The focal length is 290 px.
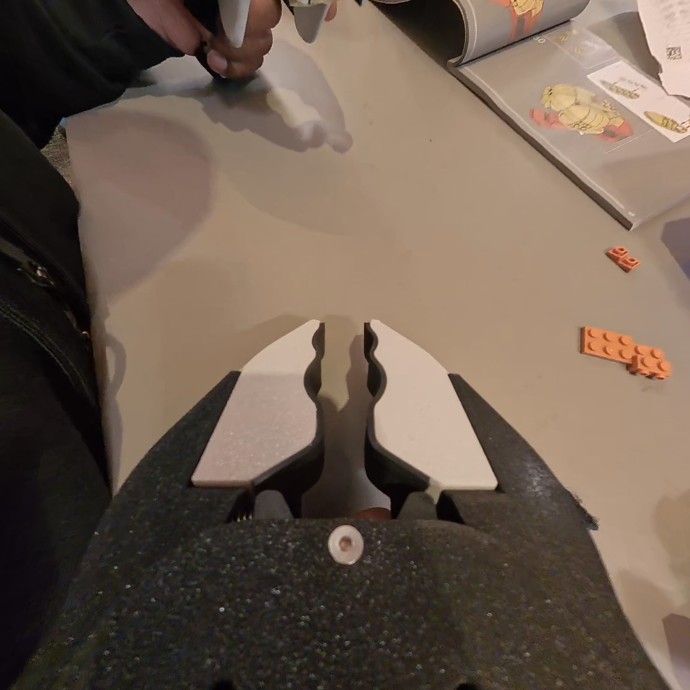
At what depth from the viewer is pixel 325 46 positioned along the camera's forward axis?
10.19 inches

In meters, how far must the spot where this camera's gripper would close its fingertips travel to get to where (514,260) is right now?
0.121

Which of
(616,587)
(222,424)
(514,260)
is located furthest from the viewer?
(514,260)

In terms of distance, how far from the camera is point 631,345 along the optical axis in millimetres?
158

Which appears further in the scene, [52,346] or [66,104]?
[66,104]

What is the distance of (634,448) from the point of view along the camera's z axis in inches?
5.63

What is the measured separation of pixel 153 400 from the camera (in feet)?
0.512

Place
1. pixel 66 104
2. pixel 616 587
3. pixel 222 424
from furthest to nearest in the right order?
pixel 66 104
pixel 616 587
pixel 222 424

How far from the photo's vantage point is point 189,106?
0.773 feet

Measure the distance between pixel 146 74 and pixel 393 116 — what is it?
0.210 m

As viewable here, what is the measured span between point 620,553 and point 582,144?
0.834ft

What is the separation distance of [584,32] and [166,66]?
0.360 m

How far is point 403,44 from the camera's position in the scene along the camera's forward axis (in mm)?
257

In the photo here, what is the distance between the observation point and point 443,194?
20.0cm

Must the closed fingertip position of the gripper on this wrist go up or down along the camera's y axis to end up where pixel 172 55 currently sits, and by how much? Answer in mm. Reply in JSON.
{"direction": "up", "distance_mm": 215}

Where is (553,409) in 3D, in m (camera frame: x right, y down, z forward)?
(0.108, 0.034, 0.150)

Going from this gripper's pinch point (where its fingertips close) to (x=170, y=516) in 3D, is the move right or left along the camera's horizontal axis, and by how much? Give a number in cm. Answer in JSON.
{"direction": "left", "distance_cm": 3.4}

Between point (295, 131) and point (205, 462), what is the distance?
0.815ft

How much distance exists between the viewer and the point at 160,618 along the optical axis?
0.041 m

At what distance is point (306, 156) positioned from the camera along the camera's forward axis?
21.5 cm

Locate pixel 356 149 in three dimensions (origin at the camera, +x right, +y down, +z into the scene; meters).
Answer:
(0.008, -0.146, 0.216)

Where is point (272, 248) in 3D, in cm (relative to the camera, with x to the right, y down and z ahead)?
(-4.7, -6.3, 18.8)

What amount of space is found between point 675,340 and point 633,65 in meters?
0.246

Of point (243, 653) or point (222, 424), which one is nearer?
point (243, 653)

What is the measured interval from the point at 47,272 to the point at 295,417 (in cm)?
17.1

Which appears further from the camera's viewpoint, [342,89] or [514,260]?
[342,89]

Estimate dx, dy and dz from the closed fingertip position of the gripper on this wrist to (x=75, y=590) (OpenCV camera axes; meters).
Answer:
(-0.044, 0.049, -0.097)
